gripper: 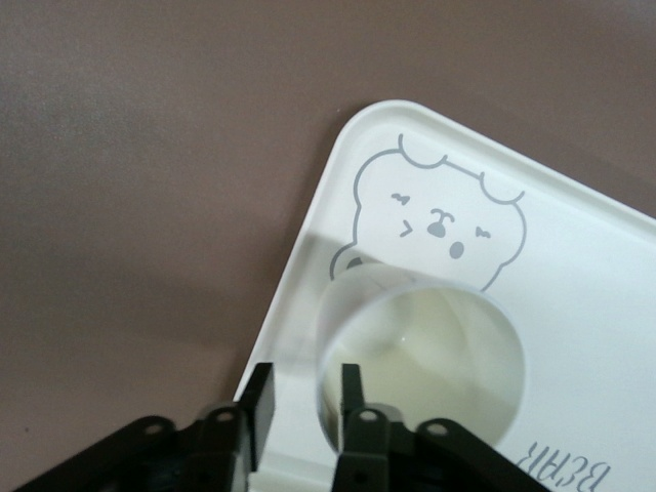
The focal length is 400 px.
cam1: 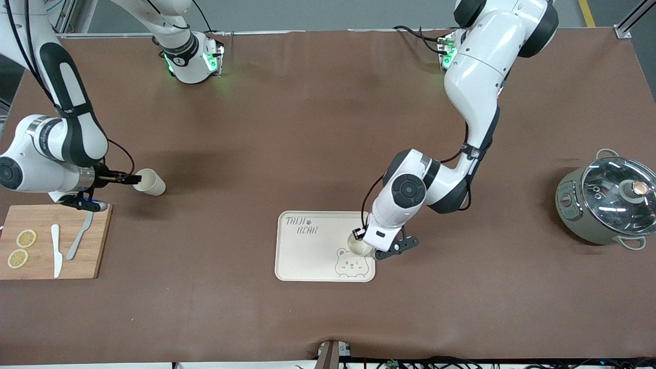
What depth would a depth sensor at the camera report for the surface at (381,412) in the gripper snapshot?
Around 12.2 cm
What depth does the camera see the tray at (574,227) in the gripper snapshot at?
Around 22.0 cm
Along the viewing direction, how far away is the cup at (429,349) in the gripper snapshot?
Around 20.8 cm
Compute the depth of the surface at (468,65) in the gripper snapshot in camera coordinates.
Around 20.3 cm
